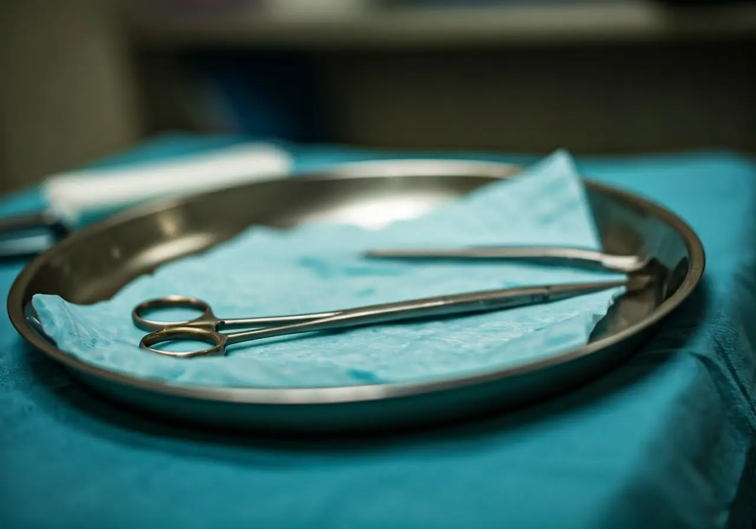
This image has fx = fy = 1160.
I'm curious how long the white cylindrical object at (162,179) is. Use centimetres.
about 13.3 cm
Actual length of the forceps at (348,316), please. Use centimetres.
about 18.4 cm
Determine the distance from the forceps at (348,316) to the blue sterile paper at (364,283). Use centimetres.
about 5.9 cm
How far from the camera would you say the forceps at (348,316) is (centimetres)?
about 41.6 cm
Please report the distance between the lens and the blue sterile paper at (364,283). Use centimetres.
about 47.4 cm
